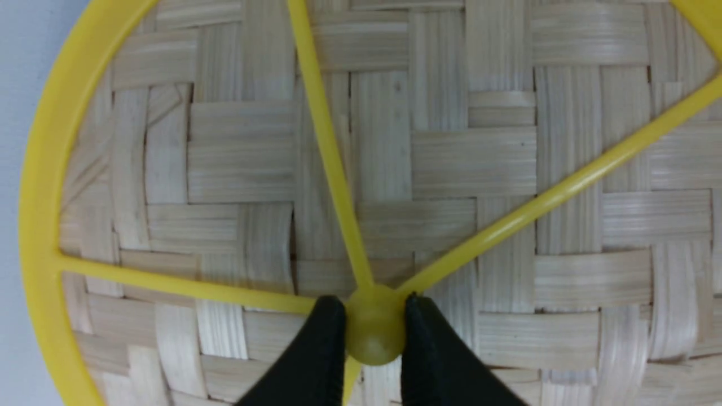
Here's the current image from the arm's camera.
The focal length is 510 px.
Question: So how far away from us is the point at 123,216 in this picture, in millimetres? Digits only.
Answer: 133

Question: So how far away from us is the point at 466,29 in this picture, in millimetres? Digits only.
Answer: 114

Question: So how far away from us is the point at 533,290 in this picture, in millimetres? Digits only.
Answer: 115

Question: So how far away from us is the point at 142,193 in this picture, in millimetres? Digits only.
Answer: 130

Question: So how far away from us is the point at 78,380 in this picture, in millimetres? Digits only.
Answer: 140

